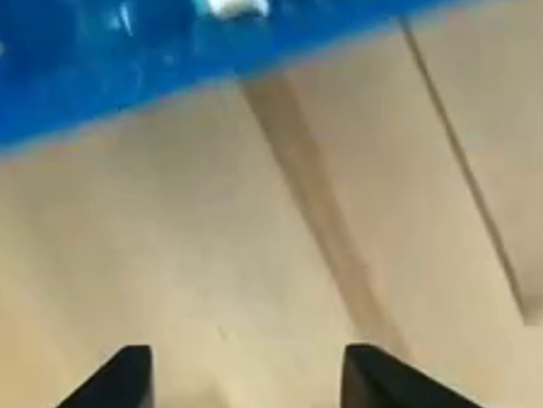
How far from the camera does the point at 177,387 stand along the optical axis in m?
0.23

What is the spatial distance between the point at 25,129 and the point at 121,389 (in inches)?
3.61

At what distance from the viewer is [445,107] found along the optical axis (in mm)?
219

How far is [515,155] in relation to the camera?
22.2 cm

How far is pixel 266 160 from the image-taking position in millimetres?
220

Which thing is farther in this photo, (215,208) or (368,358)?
(215,208)

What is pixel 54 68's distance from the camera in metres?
0.21

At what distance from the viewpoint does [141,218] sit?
0.728 ft

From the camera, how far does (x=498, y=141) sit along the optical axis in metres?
0.22

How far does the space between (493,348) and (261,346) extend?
0.07 meters

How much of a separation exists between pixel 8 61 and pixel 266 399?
123mm

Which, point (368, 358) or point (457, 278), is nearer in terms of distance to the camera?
point (368, 358)

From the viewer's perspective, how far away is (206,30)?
0.20 metres

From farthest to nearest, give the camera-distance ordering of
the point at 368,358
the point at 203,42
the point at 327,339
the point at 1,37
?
the point at 327,339, the point at 1,37, the point at 203,42, the point at 368,358

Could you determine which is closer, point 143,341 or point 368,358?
point 368,358

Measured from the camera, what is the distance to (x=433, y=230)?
0.23 metres

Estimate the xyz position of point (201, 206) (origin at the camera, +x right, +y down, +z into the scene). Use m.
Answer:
(-0.020, 0.001, 0.222)

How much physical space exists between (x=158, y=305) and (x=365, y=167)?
71mm

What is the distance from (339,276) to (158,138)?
6.5cm

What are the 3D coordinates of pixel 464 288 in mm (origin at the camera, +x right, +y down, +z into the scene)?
(55, 25, 230)

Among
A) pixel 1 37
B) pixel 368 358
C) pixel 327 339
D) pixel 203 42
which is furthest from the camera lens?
pixel 327 339

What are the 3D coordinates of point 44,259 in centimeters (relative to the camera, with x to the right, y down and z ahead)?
(-6.7, 1.6, 22.4)

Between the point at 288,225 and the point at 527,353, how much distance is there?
3.21 inches
